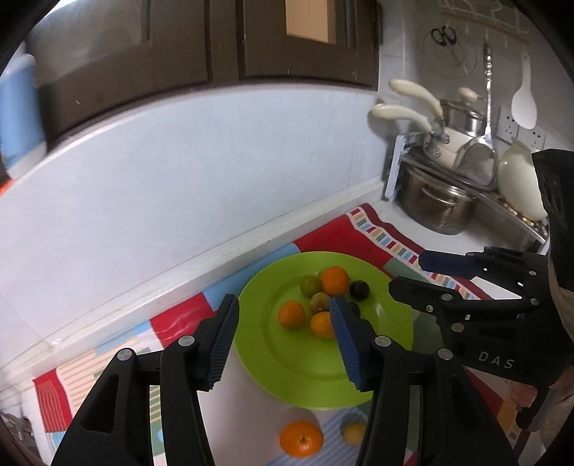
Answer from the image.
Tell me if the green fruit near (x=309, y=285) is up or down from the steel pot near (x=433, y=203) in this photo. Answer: Down.
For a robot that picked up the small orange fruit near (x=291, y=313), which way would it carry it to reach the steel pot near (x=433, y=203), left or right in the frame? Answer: Right.
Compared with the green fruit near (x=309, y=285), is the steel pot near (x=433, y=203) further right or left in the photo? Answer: Right.
